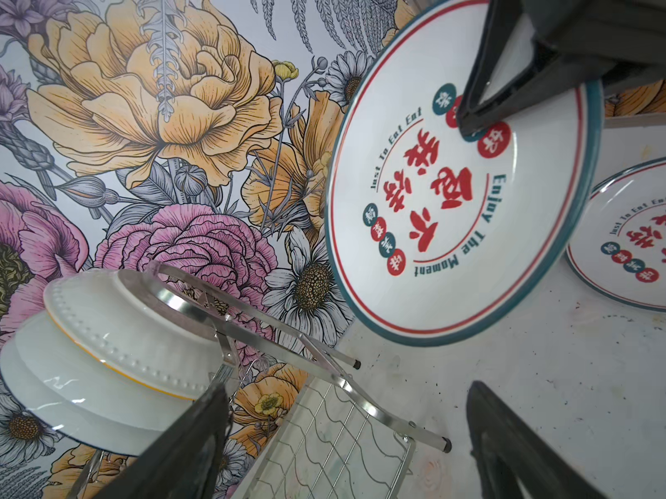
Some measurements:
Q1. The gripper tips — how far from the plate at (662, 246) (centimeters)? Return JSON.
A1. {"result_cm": 43.6}

